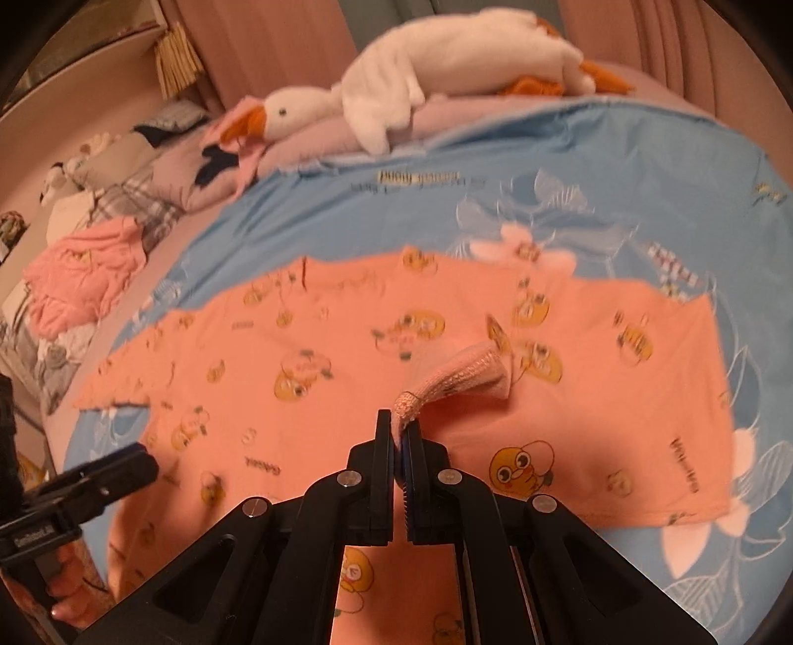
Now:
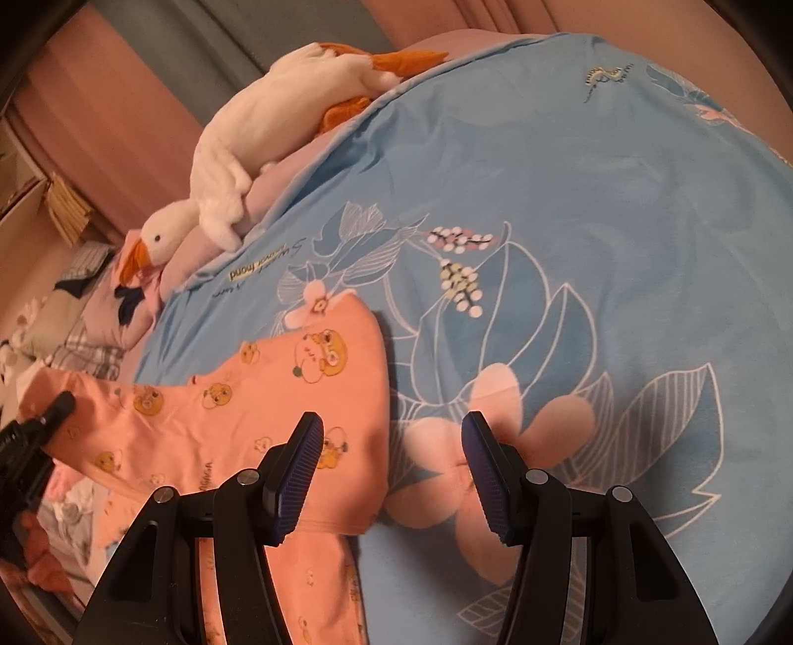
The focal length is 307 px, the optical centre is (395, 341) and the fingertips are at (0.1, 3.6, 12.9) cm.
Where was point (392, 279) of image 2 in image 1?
[617, 267]
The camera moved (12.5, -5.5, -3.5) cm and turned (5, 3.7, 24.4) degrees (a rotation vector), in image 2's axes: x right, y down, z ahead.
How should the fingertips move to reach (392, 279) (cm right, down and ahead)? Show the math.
In image 1: (617, 267)
Lens distortion: too large to triangulate
Depth by eye ≈ 23.9 cm
Right of the camera = (x - centre x) · depth / focal length = (392 - 395) · 23.9 / 307 = -0.2 cm
Down from the camera = (y - centre y) · depth / focal length = (279 - 341) · 23.9 / 307 = -4.8 cm
Offset = (right, down, depth) - fingertips = (-0.2, -4.8, 23.9) - (0.1, 3.6, 12.9) = (-0.3, -8.4, 11.0) cm
Between the fingers? no
